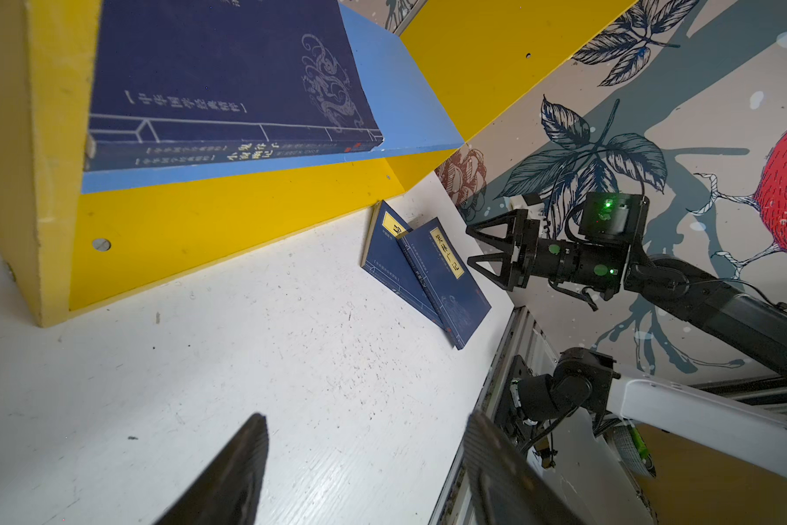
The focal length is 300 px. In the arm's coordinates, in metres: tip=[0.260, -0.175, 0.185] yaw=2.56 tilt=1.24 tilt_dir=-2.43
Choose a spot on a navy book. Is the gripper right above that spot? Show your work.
Navy book: pixel (225, 81)
Spot straight below the gripper: (197, 473)
Offset right in the picture ≈ -0.078 m, ignoring height (the point only appears right of the landing spot because of the viewpoint)
Offset up in the picture ≈ 0.127 m
Picture right, in the arm's axes = (cos(yaw), sin(yaw)) = (cos(2.56), sin(2.56)) = (-0.836, 0.549)
Picture up, in the arm's axes = (-sin(yaw), cos(yaw)) = (-0.549, -0.836)
Move = offset right × picture right + offset up × picture up = -0.078 × (-0.836, 0.549) + 0.127 × (-0.549, -0.836) = (-0.005, -0.149) m
New position = tip + move = (0.260, -0.175) + (-0.005, -0.149) = (0.255, -0.324) m
Length of the move = √((-0.005)² + (-0.149)²) = 0.149 m
Lined up (within 0.02 m)? 0.149 ≥ 0.02, so no
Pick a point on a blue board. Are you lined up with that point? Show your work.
Blue board: pixel (412, 119)
Spot straight below the gripper: (197, 473)
Offset right in the picture ≈ 0.096 m
Offset up in the picture ≈ 0.329 m
Picture right, in the arm's axes = (cos(yaw), sin(yaw)) = (cos(2.56), sin(2.56)) = (-0.836, 0.549)
Picture up, in the arm's axes = (-sin(yaw), cos(yaw)) = (-0.549, -0.836)
Move = offset right × picture right + offset up × picture up = 0.096 × (-0.836, 0.549) + 0.329 × (-0.549, -0.836) = (-0.261, -0.222) m
New position = tip + move = (0.260, -0.175) + (-0.261, -0.222) = (-0.001, -0.397) m
Length of the move = √((-0.261)² + (-0.222)²) = 0.343 m
Lined up (within 0.02 m)? 0.343 ≥ 0.02, so no
